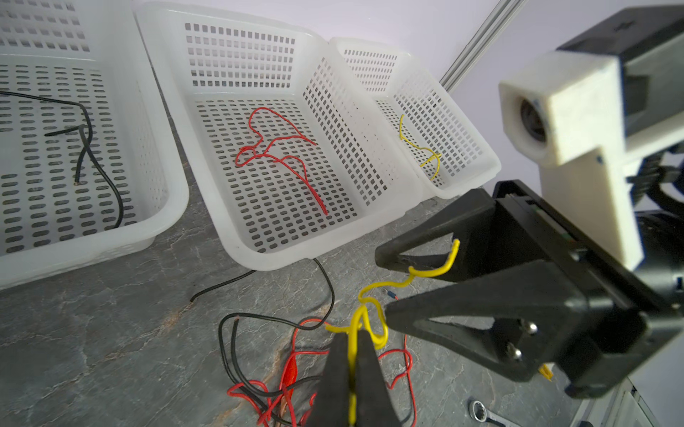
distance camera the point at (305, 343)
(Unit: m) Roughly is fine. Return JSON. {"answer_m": 0.28}
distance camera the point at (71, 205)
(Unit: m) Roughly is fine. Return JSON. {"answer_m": 0.24}
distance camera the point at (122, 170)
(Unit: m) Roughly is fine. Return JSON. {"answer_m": 0.28}
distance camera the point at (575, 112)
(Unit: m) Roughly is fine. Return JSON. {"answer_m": 0.08}
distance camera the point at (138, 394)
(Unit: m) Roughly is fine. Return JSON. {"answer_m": 0.21}
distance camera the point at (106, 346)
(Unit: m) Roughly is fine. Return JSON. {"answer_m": 0.21}
